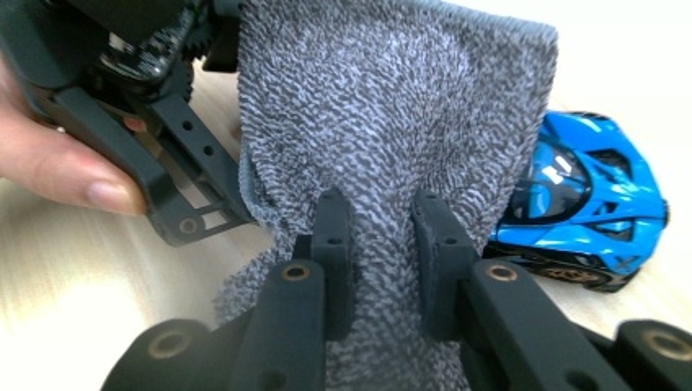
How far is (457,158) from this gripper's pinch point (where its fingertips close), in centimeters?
3.2

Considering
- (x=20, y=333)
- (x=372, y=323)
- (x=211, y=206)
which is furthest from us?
(x=20, y=333)

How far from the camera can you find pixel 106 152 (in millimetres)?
101

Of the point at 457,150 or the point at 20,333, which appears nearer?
the point at 457,150

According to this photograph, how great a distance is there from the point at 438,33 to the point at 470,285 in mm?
99

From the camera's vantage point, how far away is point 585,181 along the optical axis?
0.135 metres

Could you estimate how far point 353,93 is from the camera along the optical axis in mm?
112

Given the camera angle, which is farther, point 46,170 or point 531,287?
point 46,170

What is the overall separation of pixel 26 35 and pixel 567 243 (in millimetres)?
175

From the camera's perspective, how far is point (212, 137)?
11.8cm

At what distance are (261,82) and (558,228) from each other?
11.7cm

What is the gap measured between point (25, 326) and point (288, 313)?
0.175m

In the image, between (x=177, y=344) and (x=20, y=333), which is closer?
(x=177, y=344)

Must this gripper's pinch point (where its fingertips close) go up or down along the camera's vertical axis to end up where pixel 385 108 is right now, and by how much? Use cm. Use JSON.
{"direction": "up", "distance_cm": 3.4}

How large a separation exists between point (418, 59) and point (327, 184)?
0.059 metres

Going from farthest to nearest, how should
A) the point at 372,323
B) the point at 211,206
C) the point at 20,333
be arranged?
the point at 20,333, the point at 211,206, the point at 372,323

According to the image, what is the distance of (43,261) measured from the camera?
17.3cm

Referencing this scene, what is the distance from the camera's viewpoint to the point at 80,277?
0.549 ft

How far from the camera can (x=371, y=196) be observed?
97 mm

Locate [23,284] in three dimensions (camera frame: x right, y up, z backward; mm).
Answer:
(-155, -43, -169)

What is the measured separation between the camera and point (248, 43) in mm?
115

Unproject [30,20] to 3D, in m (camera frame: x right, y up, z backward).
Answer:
(-0.081, 0.045, -0.091)

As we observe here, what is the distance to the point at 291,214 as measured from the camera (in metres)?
0.098

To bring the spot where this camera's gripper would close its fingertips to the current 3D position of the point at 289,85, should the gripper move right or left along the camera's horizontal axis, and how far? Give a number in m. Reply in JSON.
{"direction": "left", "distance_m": 0.027}

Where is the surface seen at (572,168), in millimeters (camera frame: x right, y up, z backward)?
(88, 10, -136)

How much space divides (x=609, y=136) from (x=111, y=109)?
7.17 inches

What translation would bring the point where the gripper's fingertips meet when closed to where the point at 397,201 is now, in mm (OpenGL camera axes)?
(5, 5, 15)
